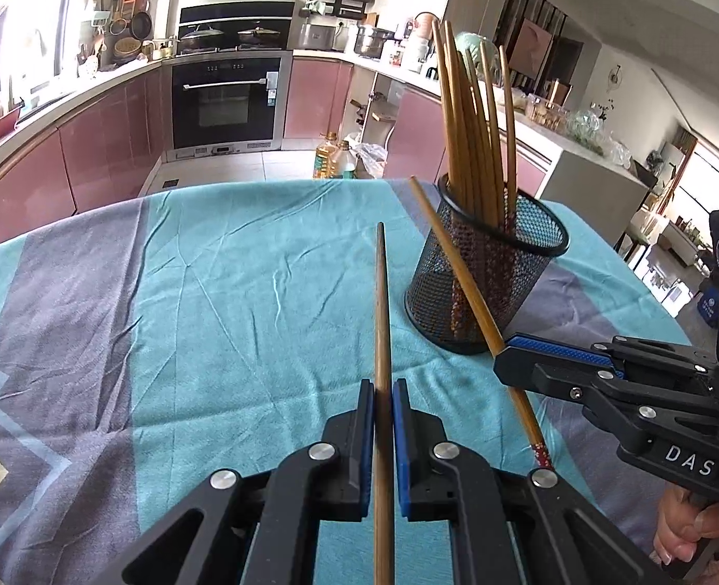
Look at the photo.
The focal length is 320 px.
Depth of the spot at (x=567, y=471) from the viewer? Roughly 150 millimeters from the viewpoint.
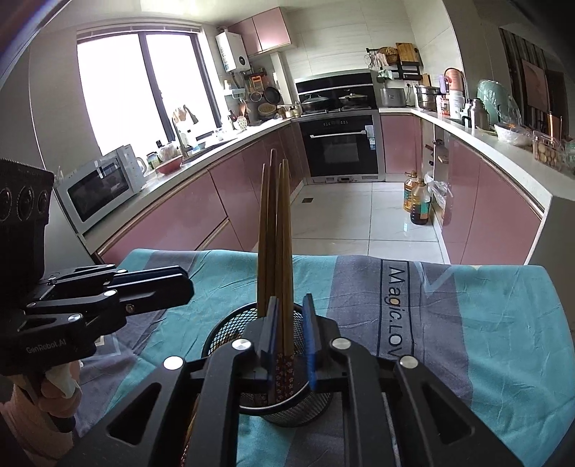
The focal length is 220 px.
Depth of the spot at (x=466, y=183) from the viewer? Roughly 699 millimeters from the viewpoint.
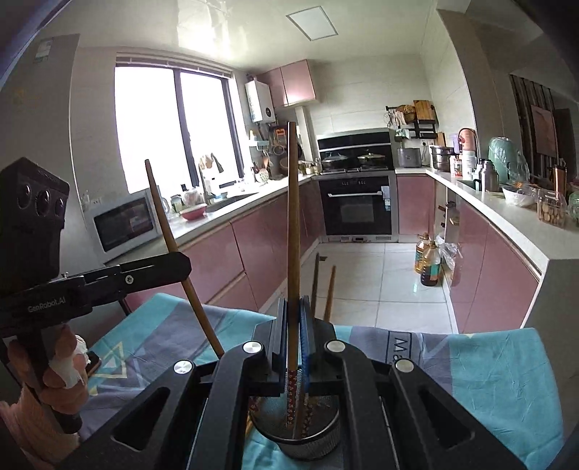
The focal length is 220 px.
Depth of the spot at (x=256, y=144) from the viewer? Roughly 2237 millimeters from the viewpoint.
